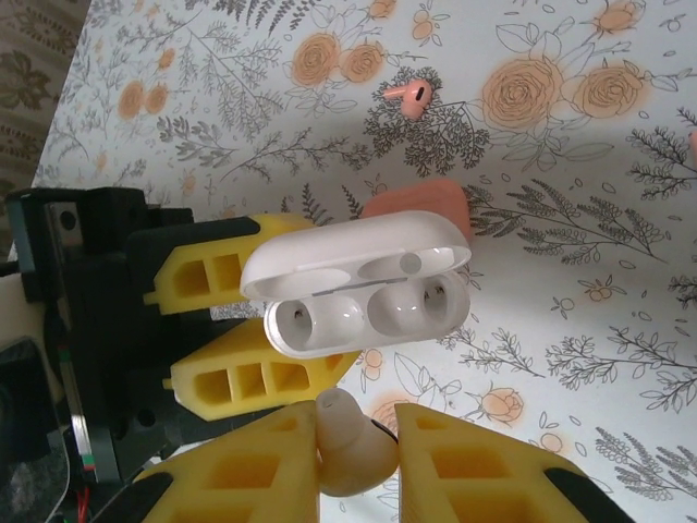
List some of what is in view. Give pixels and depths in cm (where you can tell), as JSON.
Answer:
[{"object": "tiny coral earbud", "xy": [408, 96], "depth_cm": 24.4}, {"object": "white earbud", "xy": [351, 449], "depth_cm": 8.1}, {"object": "coral-red rounded case", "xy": [427, 205]}]

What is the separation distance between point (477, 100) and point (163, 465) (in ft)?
0.762

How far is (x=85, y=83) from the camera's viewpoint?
459 millimetres

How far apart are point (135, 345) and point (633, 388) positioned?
7.81 inches

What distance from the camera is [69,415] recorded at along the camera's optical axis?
13.0 centimetres

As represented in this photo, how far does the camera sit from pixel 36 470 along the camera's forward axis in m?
0.125

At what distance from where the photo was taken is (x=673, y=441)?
17.3 cm

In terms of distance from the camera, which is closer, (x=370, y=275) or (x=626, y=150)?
(x=370, y=275)

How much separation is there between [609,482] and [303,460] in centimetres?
17.7

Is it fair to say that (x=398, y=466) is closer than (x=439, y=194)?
Yes

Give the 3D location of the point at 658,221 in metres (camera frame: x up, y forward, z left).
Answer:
(0.018, 0.187, -0.136)

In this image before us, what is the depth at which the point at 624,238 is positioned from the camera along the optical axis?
0.632ft

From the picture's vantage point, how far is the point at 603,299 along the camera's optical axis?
0.193 metres

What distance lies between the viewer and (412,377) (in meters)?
0.231

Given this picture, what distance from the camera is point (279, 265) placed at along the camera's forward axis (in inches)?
4.12

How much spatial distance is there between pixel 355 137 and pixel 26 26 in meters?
0.491

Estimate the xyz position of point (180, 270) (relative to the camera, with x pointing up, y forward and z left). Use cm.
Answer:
(-0.3, 12.4, 5.0)

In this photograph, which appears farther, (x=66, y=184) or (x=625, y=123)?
(x=66, y=184)
